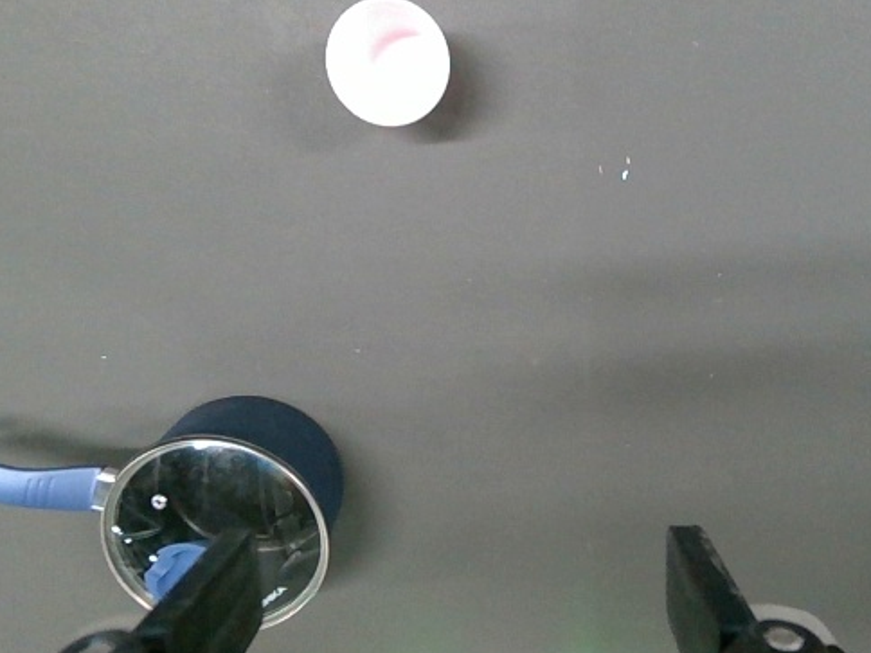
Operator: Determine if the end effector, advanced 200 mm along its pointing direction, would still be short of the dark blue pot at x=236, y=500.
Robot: yes
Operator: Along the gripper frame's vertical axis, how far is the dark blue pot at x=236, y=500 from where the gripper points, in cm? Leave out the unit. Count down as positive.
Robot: 11.6
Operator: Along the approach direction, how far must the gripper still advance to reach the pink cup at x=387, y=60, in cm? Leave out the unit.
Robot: 32.5
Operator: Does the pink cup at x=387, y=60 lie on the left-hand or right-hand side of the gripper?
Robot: left
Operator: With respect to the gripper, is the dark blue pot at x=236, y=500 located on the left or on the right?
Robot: left
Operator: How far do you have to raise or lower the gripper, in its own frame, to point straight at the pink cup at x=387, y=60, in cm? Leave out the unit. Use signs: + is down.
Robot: -20.3
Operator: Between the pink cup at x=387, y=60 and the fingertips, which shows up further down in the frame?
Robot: the fingertips
